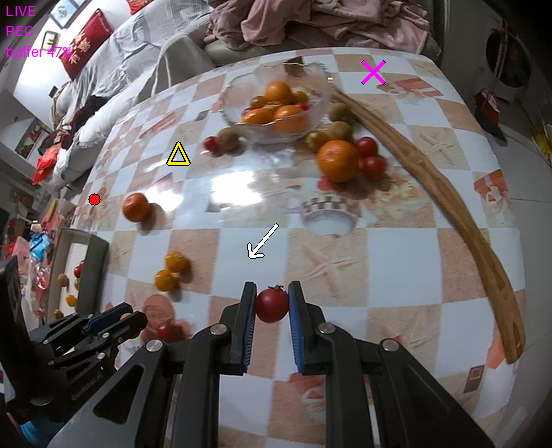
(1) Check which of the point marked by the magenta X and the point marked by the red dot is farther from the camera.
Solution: point marked by the red dot
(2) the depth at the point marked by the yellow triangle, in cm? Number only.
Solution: 26.3
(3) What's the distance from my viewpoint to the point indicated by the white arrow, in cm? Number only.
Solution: 18.0
